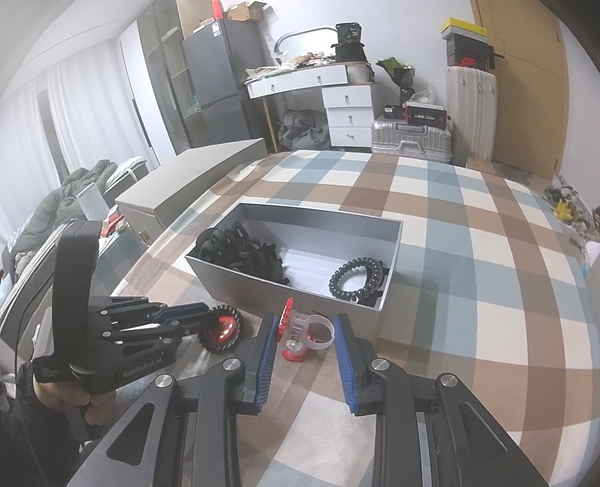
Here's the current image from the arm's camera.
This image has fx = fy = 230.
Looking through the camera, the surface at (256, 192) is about 42 centimeters away.
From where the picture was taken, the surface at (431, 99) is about 110 centimeters away.
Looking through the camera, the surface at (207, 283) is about 22 centimeters away.
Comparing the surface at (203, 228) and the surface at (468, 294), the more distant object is the surface at (203, 228).
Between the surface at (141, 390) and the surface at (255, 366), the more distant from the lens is the surface at (141, 390).
